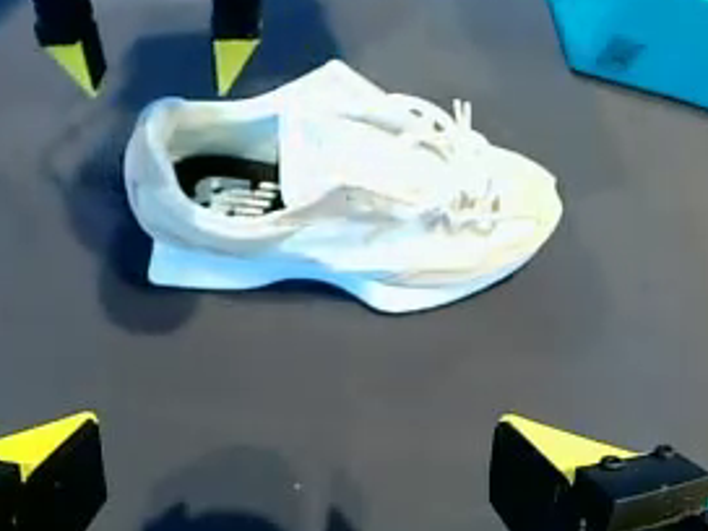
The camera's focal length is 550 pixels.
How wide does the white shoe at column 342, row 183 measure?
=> 12.4 cm
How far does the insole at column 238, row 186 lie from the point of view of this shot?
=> 34.3 cm
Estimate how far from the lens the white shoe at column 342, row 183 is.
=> 26.3 cm
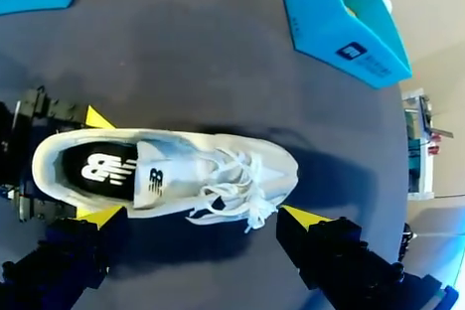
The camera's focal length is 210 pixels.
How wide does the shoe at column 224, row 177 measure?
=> 6.7 cm
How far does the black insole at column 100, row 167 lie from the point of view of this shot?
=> 19.2 cm
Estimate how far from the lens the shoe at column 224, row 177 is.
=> 18.9 cm
